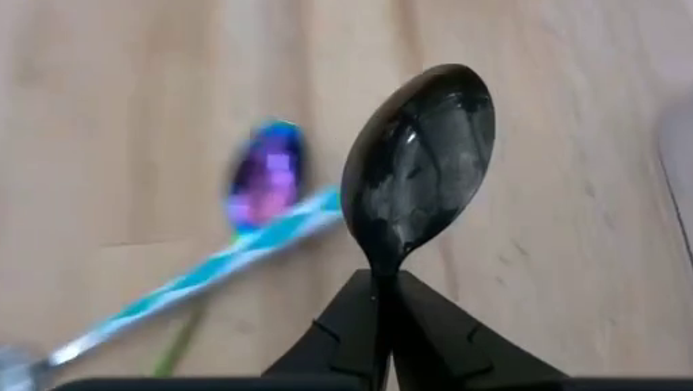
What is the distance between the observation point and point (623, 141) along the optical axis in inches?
6.84

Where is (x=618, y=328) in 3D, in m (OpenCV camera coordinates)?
(0.094, 0.046, 0.151)

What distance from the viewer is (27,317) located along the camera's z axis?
0.158 m

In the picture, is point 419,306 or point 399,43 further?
point 399,43

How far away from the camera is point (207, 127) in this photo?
0.181 metres

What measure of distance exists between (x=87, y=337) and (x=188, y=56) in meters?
0.122

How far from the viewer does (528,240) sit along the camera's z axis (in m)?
0.162

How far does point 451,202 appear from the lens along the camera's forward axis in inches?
4.02

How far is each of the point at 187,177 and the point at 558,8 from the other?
0.175 meters

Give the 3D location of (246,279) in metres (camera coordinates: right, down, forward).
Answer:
(-0.037, 0.031, 0.161)

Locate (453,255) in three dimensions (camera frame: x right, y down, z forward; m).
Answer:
(0.039, 0.022, 0.161)

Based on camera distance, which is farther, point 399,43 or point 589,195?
point 399,43

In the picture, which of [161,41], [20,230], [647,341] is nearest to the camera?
[647,341]

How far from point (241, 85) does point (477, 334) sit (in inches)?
5.98

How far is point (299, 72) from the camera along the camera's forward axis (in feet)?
0.621

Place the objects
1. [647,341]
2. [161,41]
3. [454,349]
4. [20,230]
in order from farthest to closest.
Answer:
[161,41] → [20,230] → [647,341] → [454,349]

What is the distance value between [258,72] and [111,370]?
13.0 centimetres

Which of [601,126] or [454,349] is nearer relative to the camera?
[454,349]

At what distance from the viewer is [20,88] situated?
0.626 feet

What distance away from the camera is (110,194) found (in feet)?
0.568

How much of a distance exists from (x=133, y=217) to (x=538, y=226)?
15.6cm

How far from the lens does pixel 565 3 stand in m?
0.197

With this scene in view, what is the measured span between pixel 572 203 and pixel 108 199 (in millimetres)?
181
